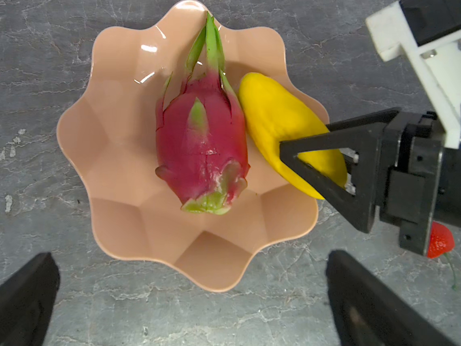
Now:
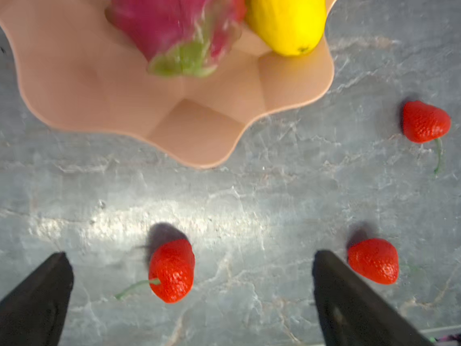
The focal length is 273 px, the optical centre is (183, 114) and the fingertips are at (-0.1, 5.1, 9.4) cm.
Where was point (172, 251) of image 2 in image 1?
out of view
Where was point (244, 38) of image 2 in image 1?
[249, 186]
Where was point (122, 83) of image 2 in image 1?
[160, 222]
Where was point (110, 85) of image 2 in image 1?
[150, 221]
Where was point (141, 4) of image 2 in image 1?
[180, 167]
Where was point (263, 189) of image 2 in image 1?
[288, 313]
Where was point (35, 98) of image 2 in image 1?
[100, 233]
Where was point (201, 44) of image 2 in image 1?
[221, 194]
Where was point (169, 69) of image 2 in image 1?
[196, 209]
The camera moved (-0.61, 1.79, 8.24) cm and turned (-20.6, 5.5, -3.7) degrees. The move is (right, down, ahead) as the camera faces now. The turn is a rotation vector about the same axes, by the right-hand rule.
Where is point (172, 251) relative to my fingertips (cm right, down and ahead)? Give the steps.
In image 1: out of view, so can't triangulate
Estimated depth ~ 21.6 cm
Right of the camera ~ -0.9 cm
Down from the camera ~ 10.1 cm
Offset = (right, down, depth) - fingertips = (-0.9, 10.1, 21.6) - (-0.1, 5.1, 9.4) = (-0.8, 5.0, 12.2) cm
If I closed now, would that point be between the fingertips? no
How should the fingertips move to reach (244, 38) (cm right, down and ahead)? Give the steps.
In image 1: (249, 186)
Lens distortion: small, but non-square pixels can throw off triangulation
Estimated depth ~ 20.0 cm
Right of the camera ~ 4.4 cm
Down from the camera ~ -5.2 cm
Offset = (right, down, depth) - fingertips = (4.4, -5.2, 20.0) - (-0.1, 5.1, 9.4) = (4.5, -10.3, 10.6) cm
If I closed now, would that point be between the fingertips? no
